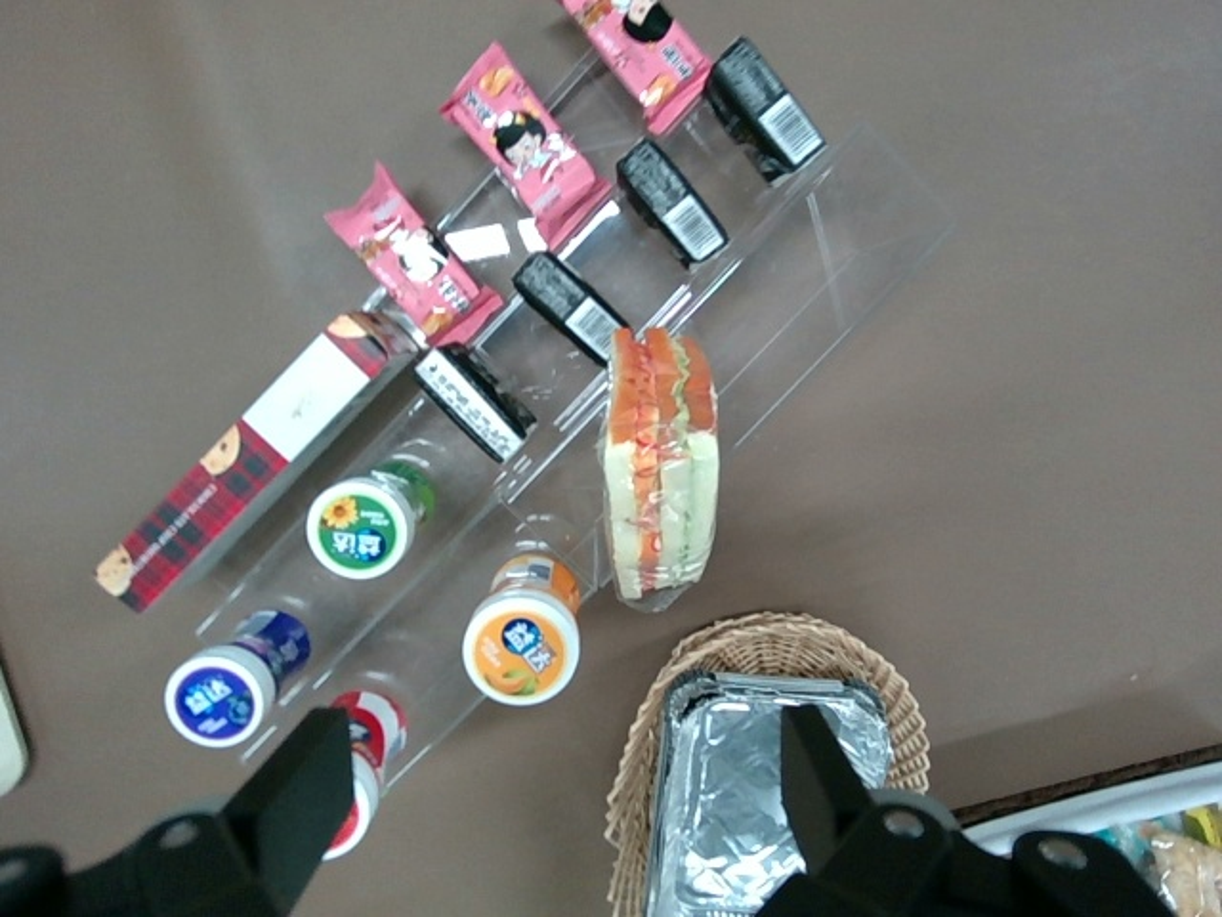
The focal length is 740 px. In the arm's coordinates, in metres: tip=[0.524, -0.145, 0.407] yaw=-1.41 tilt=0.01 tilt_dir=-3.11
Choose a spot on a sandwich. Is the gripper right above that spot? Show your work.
Sandwich: pixel (659, 465)
Going straight down, the gripper lands at: (610, 453)
Error right in the image: about 0.027 m
Error up in the image: about 0.028 m
Image right, in the arm's axes = (cos(yaw), sin(yaw)) = (cos(-1.41), sin(-1.41)) = (0.160, -0.987)
Image up, in the arm's axes = (-sin(yaw), cos(yaw)) = (0.987, 0.160)
Move = error right * image right + error up * image up = 0.027 * (0.160, -0.987) + 0.028 * (0.987, 0.160) = (0.032, -0.022) m
Target = tip + move = (0.524, -0.145) + (0.032, -0.022) = (0.556, -0.167) m
Distance to move = sqrt(0.032^2 + (-0.022)^2) = 0.039 m
Lined up (within 0.02 m)? 0.039 >= 0.02, so no
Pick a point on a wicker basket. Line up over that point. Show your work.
Wicker basket: pixel (766, 660)
Going straight down, the gripper lands at: (610, 453)
Error right in the image: about 0.114 m
Error up in the image: about -0.152 m
Image right, in the arm's axes = (cos(yaw), sin(yaw)) = (cos(-1.41), sin(-1.41)) = (0.160, -0.987)
Image up, in the arm's axes = (-sin(yaw), cos(yaw)) = (0.987, 0.160)
Move = error right * image right + error up * image up = 0.114 * (0.160, -0.987) + (-0.152) * (0.987, 0.160) = (-0.132, -0.137) m
Target = tip + move = (0.524, -0.145) + (-0.132, -0.137) = (0.392, -0.282) m
Distance to move = sqrt((-0.132)^2 + (-0.137)^2) = 0.190 m
Lined up before the move (within 0.02 m)? 0.190 >= 0.02, so no
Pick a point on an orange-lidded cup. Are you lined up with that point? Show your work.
Orange-lidded cup: pixel (524, 648)
Going straight down, the gripper lands at: (610, 453)
Error right in the image: about -0.037 m
Error up in the image: about -0.061 m
Image right, in the arm's axes = (cos(yaw), sin(yaw)) = (cos(-1.41), sin(-1.41)) = (0.160, -0.987)
Image up, in the arm's axes = (-sin(yaw), cos(yaw)) = (0.987, 0.160)
Move = error right * image right + error up * image up = -0.037 * (0.160, -0.987) + (-0.061) * (0.987, 0.160) = (-0.066, 0.027) m
Target = tip + move = (0.524, -0.145) + (-0.066, 0.027) = (0.458, -0.118) m
Distance to move = sqrt((-0.066)^2 + 0.027^2) = 0.071 m
Lined up (within 0.02 m)? 0.071 >= 0.02, so no
